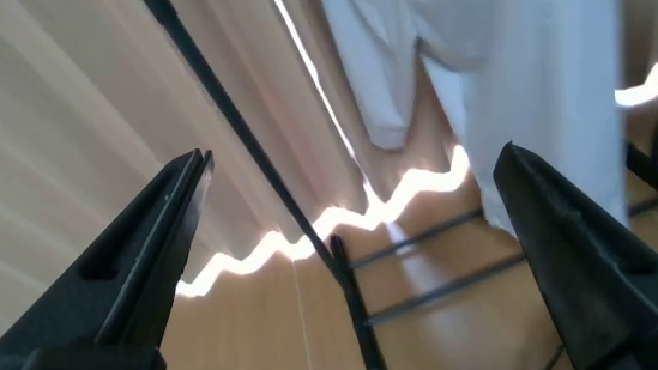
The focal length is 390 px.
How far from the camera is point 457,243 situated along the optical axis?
0.988 metres

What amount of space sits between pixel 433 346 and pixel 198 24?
824 millimetres

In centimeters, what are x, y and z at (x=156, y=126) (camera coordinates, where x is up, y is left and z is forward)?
(13.2, 38.8, 87.2)

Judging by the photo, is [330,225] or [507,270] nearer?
[507,270]

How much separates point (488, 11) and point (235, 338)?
0.969 m

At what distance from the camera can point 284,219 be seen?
1.123 m

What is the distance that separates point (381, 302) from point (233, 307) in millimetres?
440

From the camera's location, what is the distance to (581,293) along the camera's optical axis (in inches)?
4.50

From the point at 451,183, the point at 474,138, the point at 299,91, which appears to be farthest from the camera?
the point at 451,183

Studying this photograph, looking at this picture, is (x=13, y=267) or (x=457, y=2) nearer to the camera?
(x=457, y=2)

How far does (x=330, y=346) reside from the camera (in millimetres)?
940

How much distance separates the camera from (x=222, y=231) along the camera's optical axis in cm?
112.2

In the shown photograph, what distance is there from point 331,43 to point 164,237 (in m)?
0.745

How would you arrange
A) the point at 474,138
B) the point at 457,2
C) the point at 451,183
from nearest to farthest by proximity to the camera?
1. the point at 457,2
2. the point at 474,138
3. the point at 451,183

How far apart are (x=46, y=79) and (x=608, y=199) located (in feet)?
3.255

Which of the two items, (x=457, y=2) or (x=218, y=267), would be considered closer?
(x=457, y=2)

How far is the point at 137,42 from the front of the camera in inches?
29.85

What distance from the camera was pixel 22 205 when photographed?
36.12 inches

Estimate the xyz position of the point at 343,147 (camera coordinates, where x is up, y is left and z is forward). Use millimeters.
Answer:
(94, -34, 987)

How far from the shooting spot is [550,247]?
124 millimetres

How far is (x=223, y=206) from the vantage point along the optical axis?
3.545 feet

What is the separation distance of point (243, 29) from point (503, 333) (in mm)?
814

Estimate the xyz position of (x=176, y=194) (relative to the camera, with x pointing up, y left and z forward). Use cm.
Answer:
(-0.3, 4.8, 12.3)
